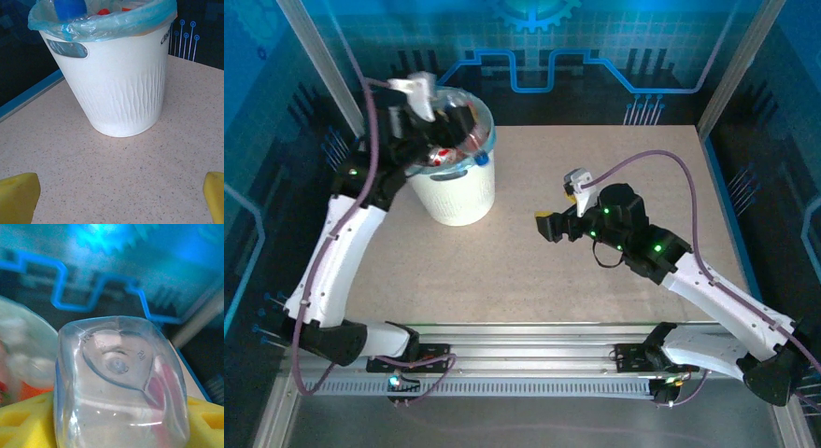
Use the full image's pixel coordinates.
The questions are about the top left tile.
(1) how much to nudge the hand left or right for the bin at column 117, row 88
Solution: Just about 0.3 cm to the left.
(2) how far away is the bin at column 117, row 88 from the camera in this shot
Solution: The camera is 33.4 cm from the bin at column 117, row 88.
